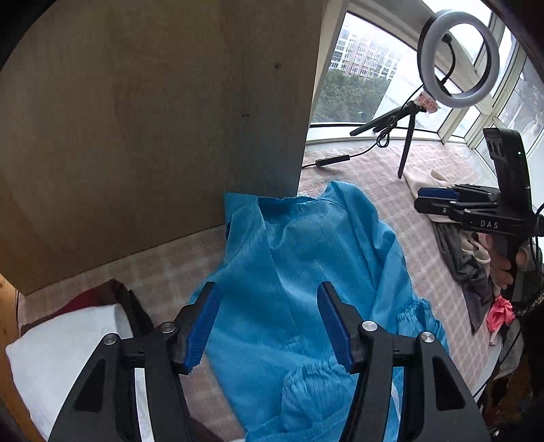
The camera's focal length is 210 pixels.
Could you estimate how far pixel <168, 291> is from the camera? 26.5 centimetres.
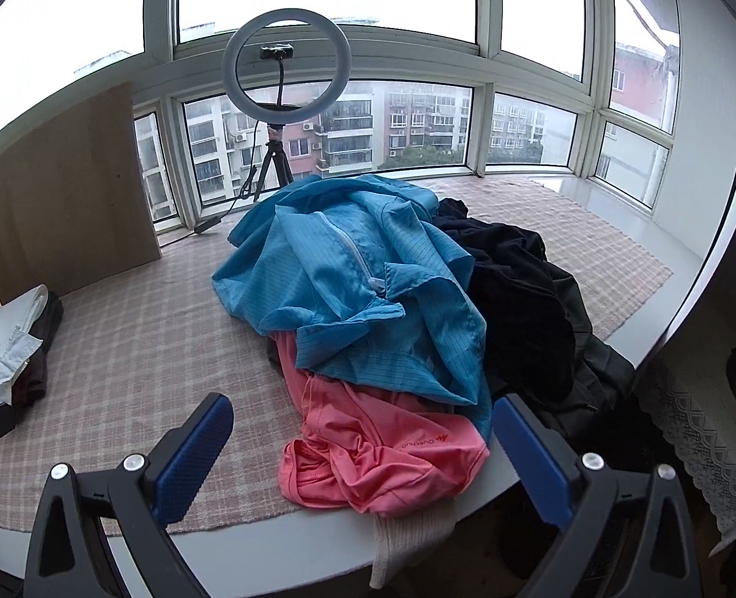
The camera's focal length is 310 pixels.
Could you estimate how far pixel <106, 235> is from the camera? 49.9 centimetres.
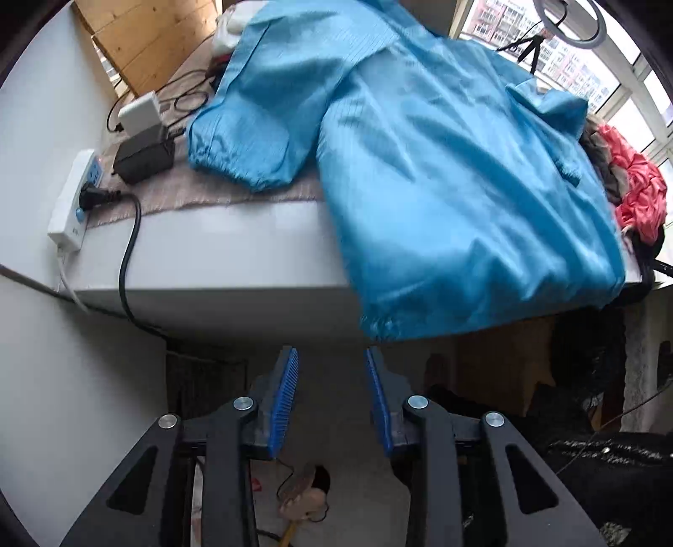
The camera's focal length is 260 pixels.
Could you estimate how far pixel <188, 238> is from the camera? 19.1 centimetres.
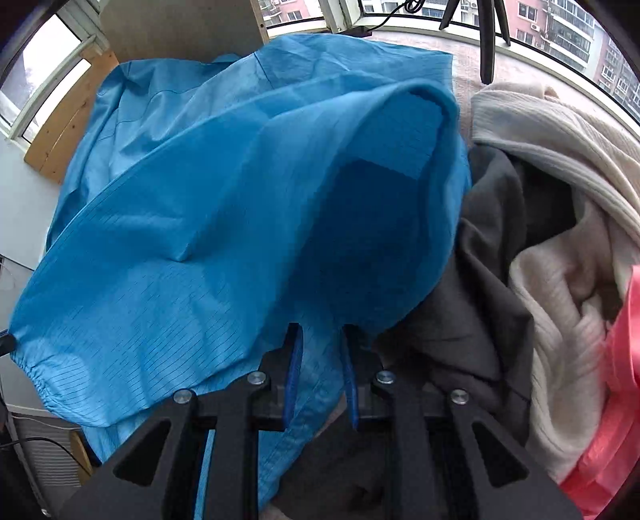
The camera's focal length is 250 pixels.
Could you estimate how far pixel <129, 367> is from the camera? 13.4 centimetres.
